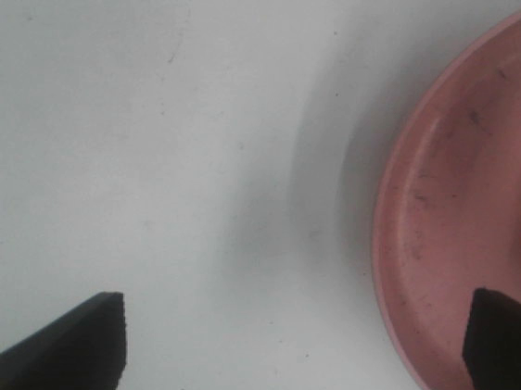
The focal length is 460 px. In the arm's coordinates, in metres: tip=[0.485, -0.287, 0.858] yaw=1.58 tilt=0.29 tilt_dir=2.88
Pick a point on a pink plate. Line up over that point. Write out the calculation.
Pink plate: at (446, 241)
Going straight down, the gripper lands at: (277, 255)
Offset right in the picture: about 0.078 m
Offset up in the picture: about 0.006 m
Picture right, in the arm's axes = (cos(yaw), sin(yaw)) = (cos(1.58), sin(1.58)) = (-0.009, 1.000)
Picture up, in the arm's axes = (-sin(yaw), cos(yaw)) = (-1.000, -0.009)
Move = offset right * picture right + offset up * picture up = 0.078 * (-0.009, 1.000) + 0.006 * (-1.000, -0.009) = (-0.007, 0.078) m
Target = tip + move = (0.485, -0.287) + (-0.007, 0.078) = (0.478, -0.209) m
Length of the move = sqrt((-0.007)^2 + 0.078^2) = 0.078 m
Lined up before the move (within 0.02 m)? 0.078 >= 0.02, so no
